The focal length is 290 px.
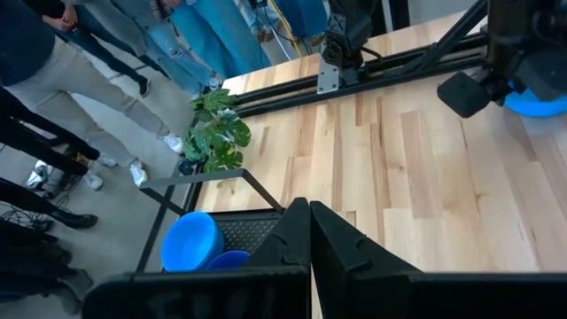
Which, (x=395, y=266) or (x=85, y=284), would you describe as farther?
(x=85, y=284)

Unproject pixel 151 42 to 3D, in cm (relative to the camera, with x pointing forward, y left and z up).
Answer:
(203.0, 95.7, 85.7)

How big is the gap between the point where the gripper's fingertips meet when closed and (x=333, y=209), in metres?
0.404

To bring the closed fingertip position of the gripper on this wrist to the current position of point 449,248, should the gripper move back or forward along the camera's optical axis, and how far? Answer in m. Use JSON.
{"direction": "forward", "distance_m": 0.285}

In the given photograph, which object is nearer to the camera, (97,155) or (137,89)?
(97,155)

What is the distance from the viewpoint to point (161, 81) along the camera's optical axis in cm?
309.3

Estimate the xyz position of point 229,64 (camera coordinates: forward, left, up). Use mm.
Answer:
(2001, 399, 685)

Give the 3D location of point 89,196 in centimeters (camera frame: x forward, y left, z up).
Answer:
(245.7, 169.7, -29.4)

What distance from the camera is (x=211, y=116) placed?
630 millimetres

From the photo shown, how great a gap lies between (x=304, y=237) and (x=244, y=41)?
6.434 feet

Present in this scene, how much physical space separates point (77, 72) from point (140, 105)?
457mm

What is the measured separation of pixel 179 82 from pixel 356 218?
231.5cm

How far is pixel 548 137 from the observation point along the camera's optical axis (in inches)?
16.47

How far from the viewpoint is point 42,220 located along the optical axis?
2.414 meters

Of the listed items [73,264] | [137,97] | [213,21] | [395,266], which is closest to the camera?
[395,266]

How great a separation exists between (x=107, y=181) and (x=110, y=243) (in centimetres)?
67.9

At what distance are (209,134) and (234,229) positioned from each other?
206mm

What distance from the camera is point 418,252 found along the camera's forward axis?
40.8 cm

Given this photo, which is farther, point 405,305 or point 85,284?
point 85,284

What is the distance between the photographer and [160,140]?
8.031 ft

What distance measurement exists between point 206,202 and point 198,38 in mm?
1513

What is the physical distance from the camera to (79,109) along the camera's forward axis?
5.853 feet

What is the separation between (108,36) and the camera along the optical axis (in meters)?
2.337

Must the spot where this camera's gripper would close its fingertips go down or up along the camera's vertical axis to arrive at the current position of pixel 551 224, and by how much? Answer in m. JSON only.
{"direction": "down", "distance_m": 0.060}

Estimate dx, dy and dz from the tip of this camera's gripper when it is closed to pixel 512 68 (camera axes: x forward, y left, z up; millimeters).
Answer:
(235, -265, 133)

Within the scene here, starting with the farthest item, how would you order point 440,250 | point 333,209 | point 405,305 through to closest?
point 333,209 > point 440,250 > point 405,305

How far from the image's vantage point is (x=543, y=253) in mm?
350
